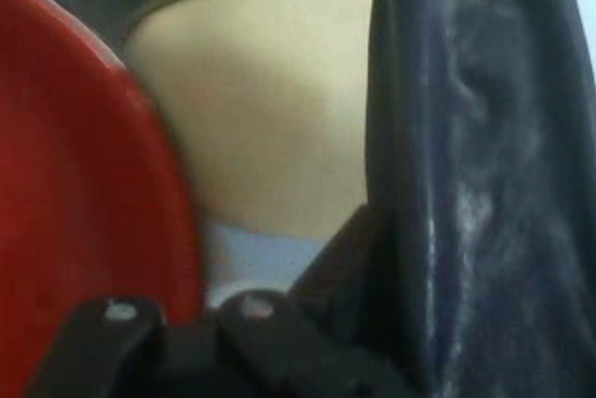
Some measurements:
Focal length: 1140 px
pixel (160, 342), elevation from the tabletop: 0.153 m
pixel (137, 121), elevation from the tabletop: 0.035 m
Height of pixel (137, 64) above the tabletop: 0.032 m
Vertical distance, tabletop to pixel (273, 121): 0.051 m
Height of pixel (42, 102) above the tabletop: 0.018 m
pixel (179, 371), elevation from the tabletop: 0.155 m
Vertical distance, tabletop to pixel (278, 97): 0.056 m
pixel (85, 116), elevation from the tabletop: 0.025 m
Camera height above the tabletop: 0.278 m
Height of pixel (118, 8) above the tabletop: 0.000 m
